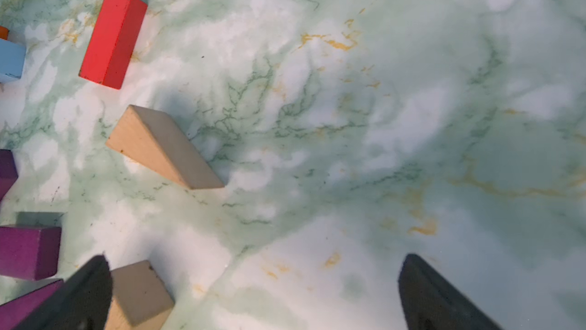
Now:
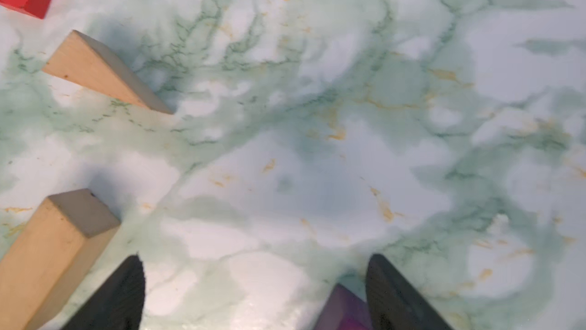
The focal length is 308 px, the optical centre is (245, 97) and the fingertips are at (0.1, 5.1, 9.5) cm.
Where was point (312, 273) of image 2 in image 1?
out of view
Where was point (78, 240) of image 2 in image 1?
[125, 327]
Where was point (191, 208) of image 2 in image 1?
[243, 299]
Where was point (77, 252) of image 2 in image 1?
out of view
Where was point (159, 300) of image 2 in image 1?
out of view
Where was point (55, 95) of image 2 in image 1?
[125, 162]
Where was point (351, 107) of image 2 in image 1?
[443, 190]
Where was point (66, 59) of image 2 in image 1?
[122, 134]
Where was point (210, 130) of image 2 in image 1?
[262, 208]
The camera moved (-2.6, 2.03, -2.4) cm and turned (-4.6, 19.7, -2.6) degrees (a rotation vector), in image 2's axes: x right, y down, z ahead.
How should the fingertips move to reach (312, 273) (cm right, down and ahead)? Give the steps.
Same point in image 1: out of view, so can't triangulate
Depth by eye ≈ 15.4 cm
Right of the camera ≈ 3.3 cm
Down from the camera ≈ 8.3 cm
Offset = (right, down, depth) - fingertips = (3.3, 8.3, 15.4) - (0.1, 5.1, 9.5) = (3.2, 3.2, 5.9) cm
Would the fingertips close on that exact spot? no
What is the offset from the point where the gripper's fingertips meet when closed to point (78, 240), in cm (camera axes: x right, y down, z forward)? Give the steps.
Same point in image 1: (125, 327)
Lens distortion: small
Without the rotation = (125, 327) rotated by (4.6, -19.7, 2.6) degrees = (-22, 328)
Disparity in x = -22 - 78 = -100 px
Pixels from centre = -22 - 245 = -267 px
Depth = (focal length * move right - pixels from centre * move ahead) / disparity = (308 * (-2.6) - (-267) * (-2.4)) / (-100) = (-800.8 - 640.8) / (-100) = -1441.6 / (-100) = 14.4 cm
Right of the camera ≈ -7.9 cm
Down from the camera ≈ 6.3 cm
Offset = (right, down, depth) - fingertips = (-7.9, 6.3, 14.4) - (0.1, 5.1, 9.5) = (-8.0, 1.2, 4.9) cm
Would the fingertips close on that exact spot? no
